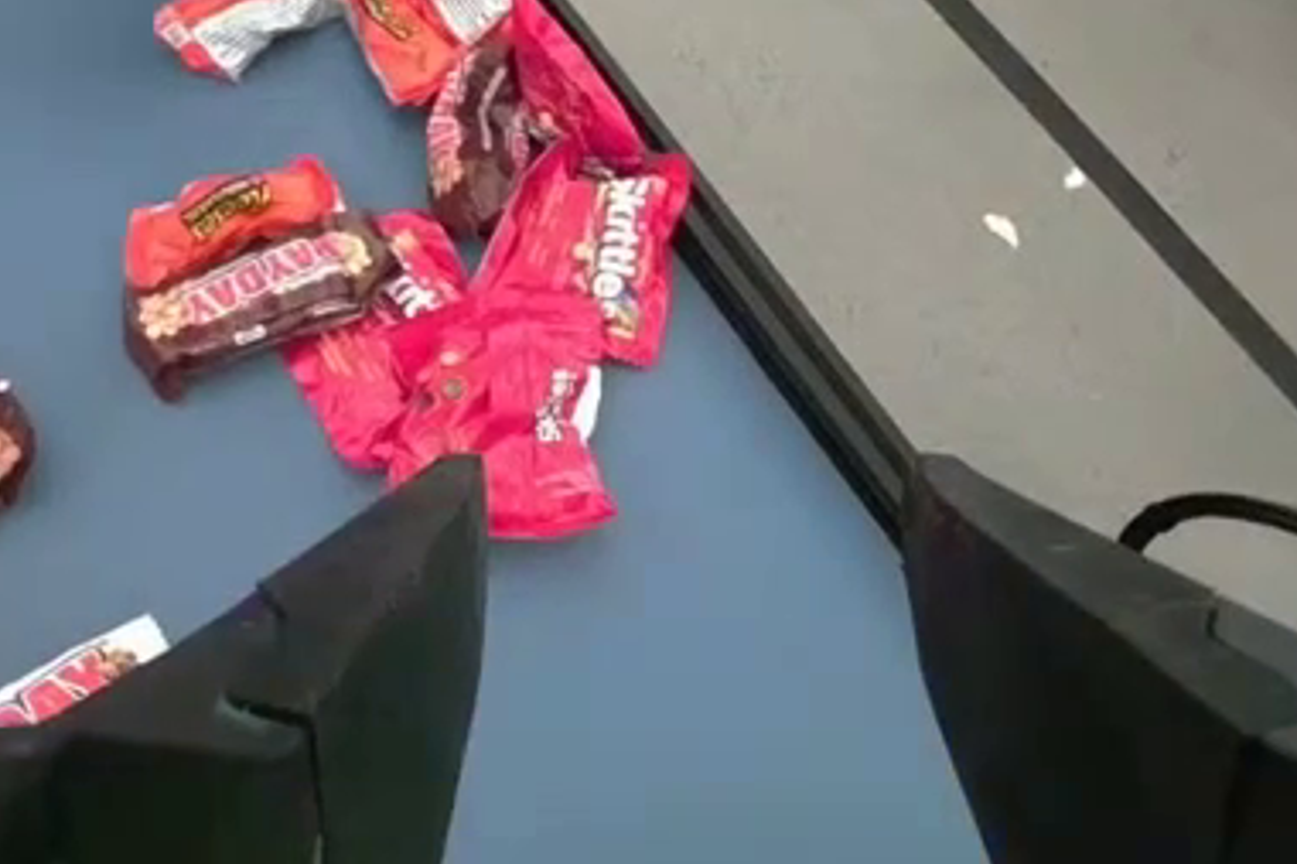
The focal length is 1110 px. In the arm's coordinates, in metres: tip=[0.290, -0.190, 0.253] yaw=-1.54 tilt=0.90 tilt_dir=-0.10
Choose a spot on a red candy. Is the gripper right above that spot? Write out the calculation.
Red candy: pixel (343, 370)
Where the gripper would land: (496, 807)
Gap right in the picture: about -0.059 m
Gap up in the picture: about 0.133 m
Picture right, in the arm's axes = (cos(yaw), sin(yaw)) = (cos(-1.54), sin(-1.54)) = (0.031, -1.000)
Picture up, in the arm's axes = (-sin(yaw), cos(yaw)) = (1.000, 0.031)
Move = gap right * picture right + gap up * picture up = -0.059 * (0.031, -1.000) + 0.133 * (1.000, 0.031) = (0.131, 0.063) m
New position = tip + move = (0.290, -0.190) + (0.131, 0.063) = (0.421, -0.127) m
Distance to move = sqrt(0.131^2 + 0.063^2) = 0.145 m
Lined up (within 0.02 m)? 0.145 >= 0.02, so no
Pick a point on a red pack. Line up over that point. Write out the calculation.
Red pack: pixel (595, 216)
Where the gripper would land: (496, 807)
Gap right in the picture: about 0.024 m
Gap up in the picture: about 0.194 m
Picture right, in the arm's axes = (cos(yaw), sin(yaw)) = (cos(-1.54), sin(-1.54)) = (0.031, -1.000)
Picture up, in the arm's axes = (-sin(yaw), cos(yaw)) = (1.000, 0.031)
Move = gap right * picture right + gap up * picture up = 0.024 * (0.031, -1.000) + 0.194 * (1.000, 0.031) = (0.195, -0.018) m
New position = tip + move = (0.290, -0.190) + (0.195, -0.018) = (0.485, -0.208) m
Distance to move = sqrt(0.195^2 + (-0.018)^2) = 0.196 m
Lined up before moving (within 0.02 m)? 0.196 >= 0.02, so no
